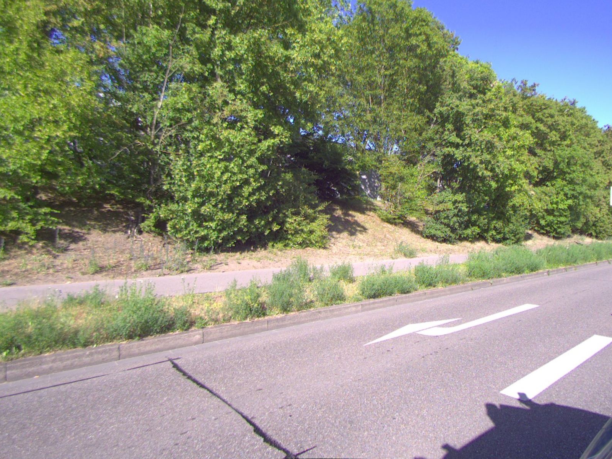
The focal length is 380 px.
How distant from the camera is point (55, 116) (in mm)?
8004

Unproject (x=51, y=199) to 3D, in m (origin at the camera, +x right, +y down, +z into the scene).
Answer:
(-7.12, -0.82, 10.97)

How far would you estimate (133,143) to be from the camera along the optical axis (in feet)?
34.9

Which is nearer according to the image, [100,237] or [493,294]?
[493,294]

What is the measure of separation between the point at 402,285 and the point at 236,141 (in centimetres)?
545

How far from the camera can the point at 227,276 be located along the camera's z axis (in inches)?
344

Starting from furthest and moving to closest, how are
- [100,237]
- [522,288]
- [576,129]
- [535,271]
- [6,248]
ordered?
[576,129]
[535,271]
[100,237]
[522,288]
[6,248]

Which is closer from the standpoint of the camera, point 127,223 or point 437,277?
point 437,277

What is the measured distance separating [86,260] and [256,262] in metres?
4.04

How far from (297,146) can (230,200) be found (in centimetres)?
710

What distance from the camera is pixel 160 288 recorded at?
733cm

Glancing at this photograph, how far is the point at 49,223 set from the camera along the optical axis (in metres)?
9.74

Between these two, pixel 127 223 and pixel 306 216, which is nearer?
pixel 127 223

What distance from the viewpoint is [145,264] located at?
29.2ft

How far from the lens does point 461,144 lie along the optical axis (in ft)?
56.8

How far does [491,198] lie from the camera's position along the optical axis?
18846mm

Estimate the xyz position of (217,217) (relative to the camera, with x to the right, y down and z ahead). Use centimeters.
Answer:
(-232, -30, 1007)

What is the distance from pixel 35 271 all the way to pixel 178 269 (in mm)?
2716

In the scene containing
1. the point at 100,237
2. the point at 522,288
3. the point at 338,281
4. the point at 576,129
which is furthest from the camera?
the point at 576,129

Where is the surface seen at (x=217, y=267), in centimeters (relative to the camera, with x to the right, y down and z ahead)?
(-225, 94, 984)

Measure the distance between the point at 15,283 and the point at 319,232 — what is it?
7.92 meters

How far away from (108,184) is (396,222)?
1286 centimetres

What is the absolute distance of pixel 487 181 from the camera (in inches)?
742
